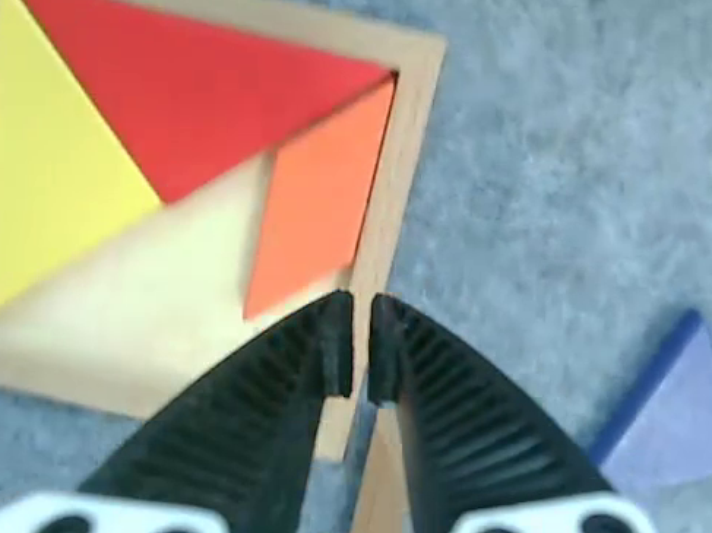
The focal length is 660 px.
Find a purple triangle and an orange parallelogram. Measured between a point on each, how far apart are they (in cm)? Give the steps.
Purple triangle: at (671, 422), depth ≈ 18.4 cm
Orange parallelogram: at (317, 200), depth ≈ 17.0 cm
Difference in the image plane ≈ 11.5 cm
Depth difference = 18.4 - 17.0 = 1.4 cm
Straight-line distance = √(difference in the image plane² + depth difference²) = √(11.5² + 1.4²) = 11.6 cm
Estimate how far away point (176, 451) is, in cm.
8.4
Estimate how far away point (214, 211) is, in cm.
17.7
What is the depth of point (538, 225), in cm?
17.9
